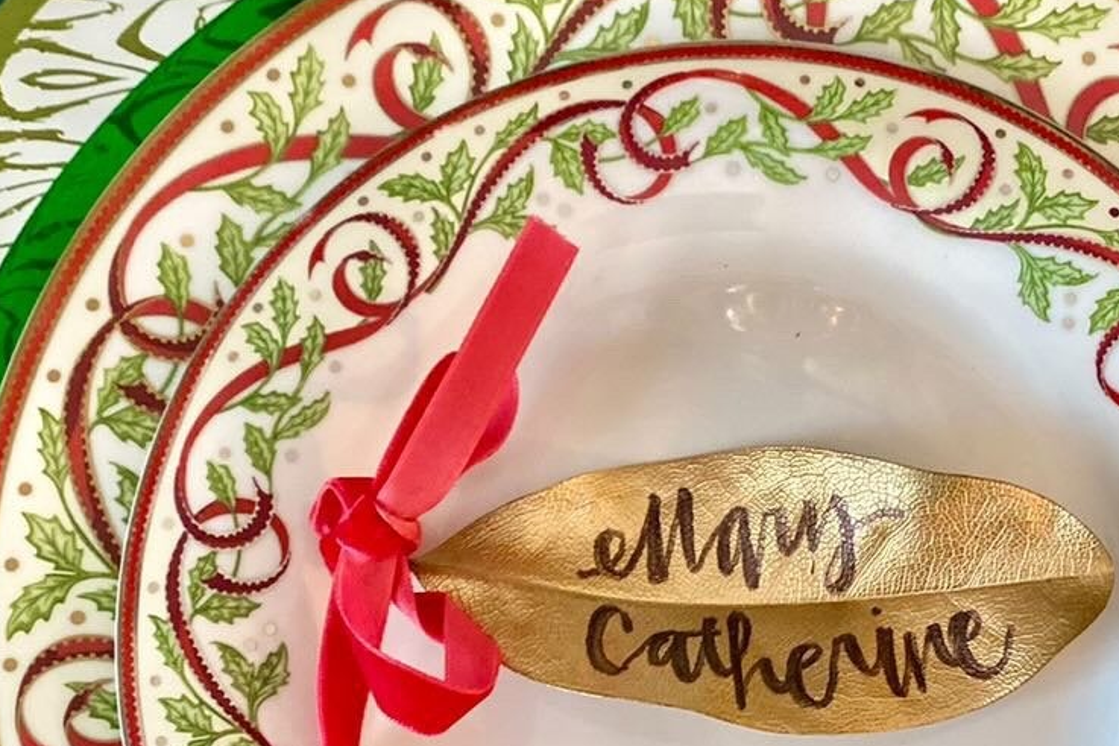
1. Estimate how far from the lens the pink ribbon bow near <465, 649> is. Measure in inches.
16in
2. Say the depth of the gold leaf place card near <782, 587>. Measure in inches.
16in
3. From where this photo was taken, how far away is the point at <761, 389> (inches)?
16in
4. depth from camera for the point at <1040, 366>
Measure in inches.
16in
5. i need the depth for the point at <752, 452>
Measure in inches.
16in
